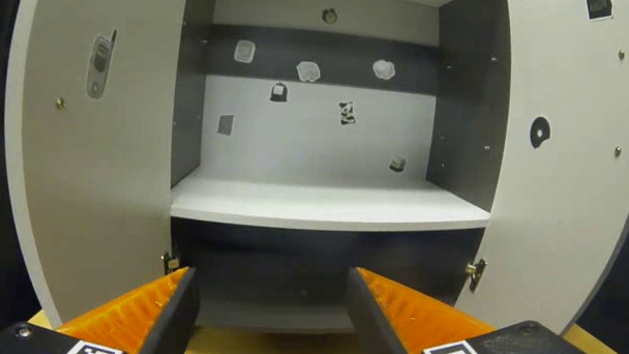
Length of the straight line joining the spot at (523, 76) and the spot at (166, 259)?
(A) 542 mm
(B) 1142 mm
(A) 542 mm
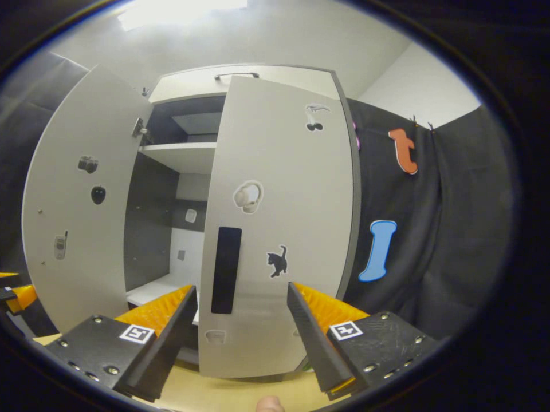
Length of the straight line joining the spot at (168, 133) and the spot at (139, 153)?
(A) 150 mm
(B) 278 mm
(A) 150 mm
